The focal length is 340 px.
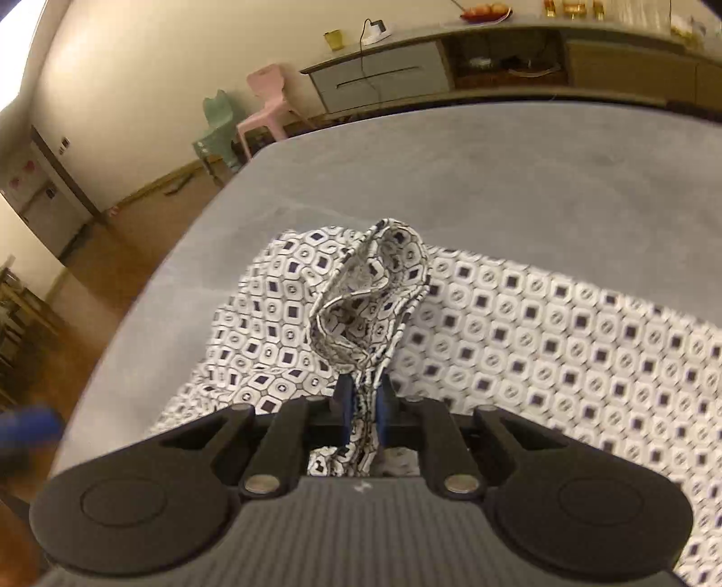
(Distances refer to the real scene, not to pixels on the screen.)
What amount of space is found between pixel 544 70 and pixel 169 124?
2.80 meters

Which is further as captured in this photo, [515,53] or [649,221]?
[515,53]

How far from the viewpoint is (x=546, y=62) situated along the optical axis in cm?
102.9

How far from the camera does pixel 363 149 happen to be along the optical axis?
0.977 feet

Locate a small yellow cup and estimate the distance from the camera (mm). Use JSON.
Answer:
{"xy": [334, 40], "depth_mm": 1437}

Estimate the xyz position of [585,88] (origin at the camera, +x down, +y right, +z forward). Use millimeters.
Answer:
(-883, 870, 910)

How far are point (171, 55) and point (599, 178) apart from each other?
2846mm

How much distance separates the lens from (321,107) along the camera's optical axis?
1.89m

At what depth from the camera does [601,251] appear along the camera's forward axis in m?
0.14

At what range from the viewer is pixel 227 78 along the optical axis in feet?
5.95

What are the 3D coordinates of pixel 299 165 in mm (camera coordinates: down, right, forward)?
(-153, -69, 328)

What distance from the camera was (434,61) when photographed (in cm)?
112.4

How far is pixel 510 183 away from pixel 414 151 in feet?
0.32

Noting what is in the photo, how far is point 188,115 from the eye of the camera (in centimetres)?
214.3

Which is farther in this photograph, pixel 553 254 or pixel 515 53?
pixel 515 53

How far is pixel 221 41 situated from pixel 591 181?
8.046 feet

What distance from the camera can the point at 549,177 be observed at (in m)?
0.19

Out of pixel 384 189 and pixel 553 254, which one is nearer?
pixel 553 254
